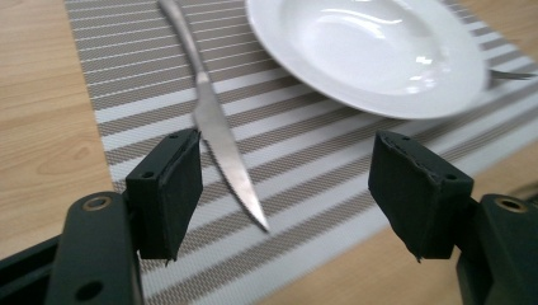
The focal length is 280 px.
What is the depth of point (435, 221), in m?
0.074
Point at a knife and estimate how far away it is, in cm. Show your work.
Pixel: (209, 118)
Endpoints: (195, 122), (222, 112)
Span in the image = √((222 - 195)² + (122 - 112)²) = 29 px
Actual span ≈ 2.1 cm
Depth = focal length · actual span / span in the image = 280 · 2.1 / 29 = 20.3 cm
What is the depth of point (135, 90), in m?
0.199
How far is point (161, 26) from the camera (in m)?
0.240
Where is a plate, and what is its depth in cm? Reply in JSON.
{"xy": [386, 54], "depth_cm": 26.4}
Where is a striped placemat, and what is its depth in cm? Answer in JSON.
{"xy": [303, 136], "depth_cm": 20.3}
